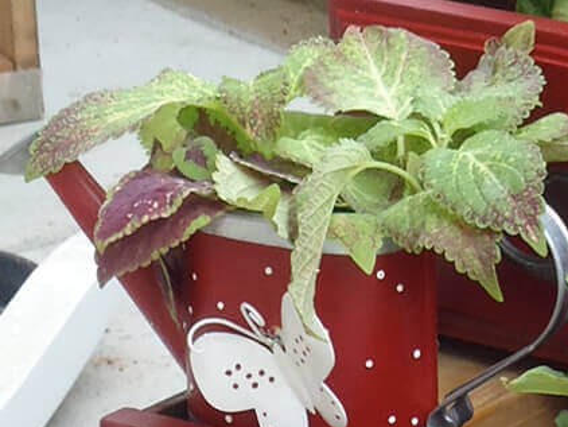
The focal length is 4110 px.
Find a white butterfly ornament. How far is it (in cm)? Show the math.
Location: (268, 372)
Opposite edges: (190, 332), (346, 415)
Size in pixels = sqrt((346 - 190)**2 + (415 - 332)**2) = 177 px
Physical size ~ 7.2 cm
Depth = focal length * physical size / size in pixels = 4110 * 7.2 / 177 = 167.2 cm
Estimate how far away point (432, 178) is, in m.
1.62
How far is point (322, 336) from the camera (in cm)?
162.5
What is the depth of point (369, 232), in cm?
160.1
